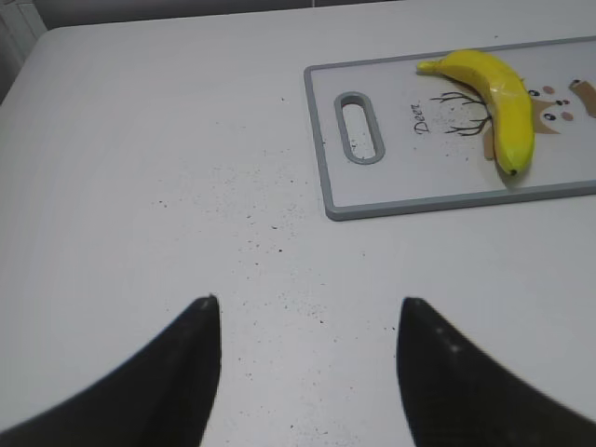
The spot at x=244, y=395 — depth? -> Its depth is about 32.3 cm.
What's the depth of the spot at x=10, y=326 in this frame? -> The camera is 36.4 cm from the spot at x=10, y=326.
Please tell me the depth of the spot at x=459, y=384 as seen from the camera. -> About 7.9 cm from the camera.
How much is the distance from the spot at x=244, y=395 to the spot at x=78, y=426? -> Approximately 27.7 cm.
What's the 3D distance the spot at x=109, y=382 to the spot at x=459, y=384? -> It's about 6.0 cm.
